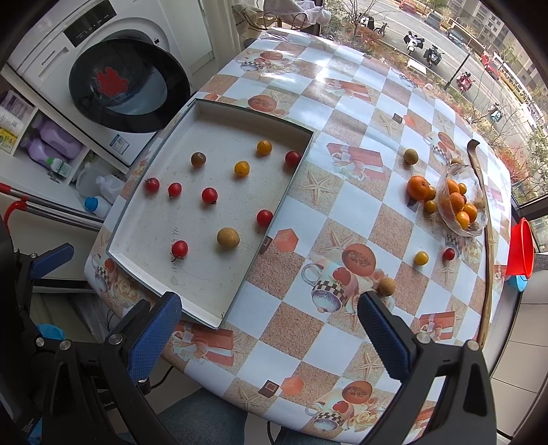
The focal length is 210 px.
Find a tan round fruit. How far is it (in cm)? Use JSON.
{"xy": [227, 237], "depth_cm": 25.2}
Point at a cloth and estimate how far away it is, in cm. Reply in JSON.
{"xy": [391, 231], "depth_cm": 27.1}
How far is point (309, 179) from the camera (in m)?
0.290
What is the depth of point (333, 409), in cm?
22.2
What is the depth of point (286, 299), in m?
0.264
